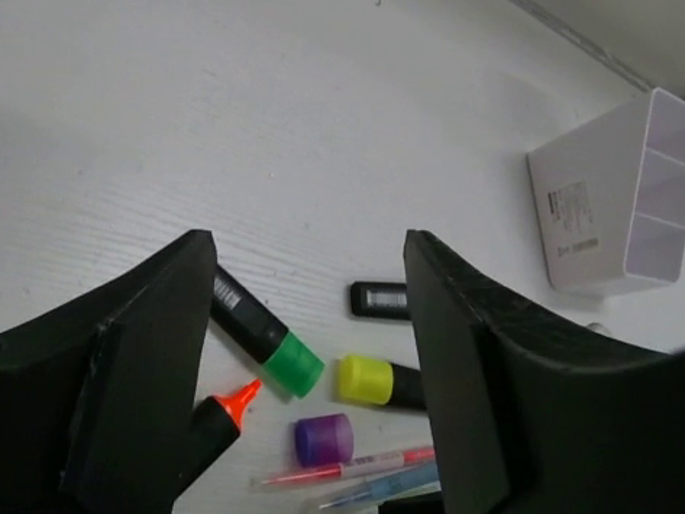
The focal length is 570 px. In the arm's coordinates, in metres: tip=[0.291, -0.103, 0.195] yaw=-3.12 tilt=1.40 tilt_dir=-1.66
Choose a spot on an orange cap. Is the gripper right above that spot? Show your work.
Orange cap: pixel (233, 403)
Where the gripper would land: (114, 352)
Offset right in the picture ≈ 0.063 m
Offset up in the picture ≈ -0.021 m
Picture right, in the arm's axes = (cos(yaw), sin(yaw)) = (cos(-3.12), sin(-3.12)) = (-1.000, -0.022)
Picture up, in the arm's axes = (-sin(yaw), cos(yaw)) = (0.022, -1.000)
Move = offset right × picture right + offset up × picture up = 0.063 × (-1.000, -0.022) + (-0.021) × (0.022, -1.000) = (-0.063, 0.020) m
Goal = tip + move = (0.291, -0.103) + (-0.063, 0.020) = (0.228, -0.083) m
Length of the move = √((-0.063)² + 0.020²) = 0.066 m
Lined up (within 0.02 m)? 0.066 ≥ 0.02, so no
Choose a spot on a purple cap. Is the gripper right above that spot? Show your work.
Purple cap: pixel (323, 439)
Where the gripper would land: (114, 352)
Offset right in the picture ≈ 0.120 m
Offset up in the picture ≈ -0.038 m
Picture right, in the arm's axes = (cos(yaw), sin(yaw)) = (cos(-3.12), sin(-3.12)) = (-1.000, -0.022)
Picture up, in the arm's axes = (-sin(yaw), cos(yaw)) = (0.022, -1.000)
Move = offset right × picture right + offset up × picture up = 0.120 × (-1.000, -0.022) + (-0.038) × (0.022, -1.000) = (-0.121, 0.035) m
Goal = tip + move = (0.291, -0.103) + (-0.121, 0.035) = (0.170, -0.068) m
Length of the move = √((-0.121)² + 0.035²) = 0.126 m
Lined up (within 0.02 m)? 0.126 ≥ 0.02, so no
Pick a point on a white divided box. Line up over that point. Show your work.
White divided box: pixel (613, 184)
Where the gripper would land: (114, 352)
Offset right in the picture ≈ 0.363 m
Offset up in the picture ≈ 0.160 m
Picture right, in the arm's axes = (cos(yaw), sin(yaw)) = (cos(-3.12), sin(-3.12)) = (-1.000, -0.022)
Picture up, in the arm's axes = (-sin(yaw), cos(yaw)) = (0.022, -1.000)
Move = offset right × picture right + offset up × picture up = 0.363 × (-1.000, -0.022) + 0.160 × (0.022, -1.000) = (-0.359, -0.168) m
Goal = tip + move = (0.291, -0.103) + (-0.359, -0.168) = (-0.068, -0.271) m
Length of the move = √((-0.359)² + (-0.168)²) = 0.396 m
Lined up already (within 0.02 m)? 0.396 ≥ 0.02, so no
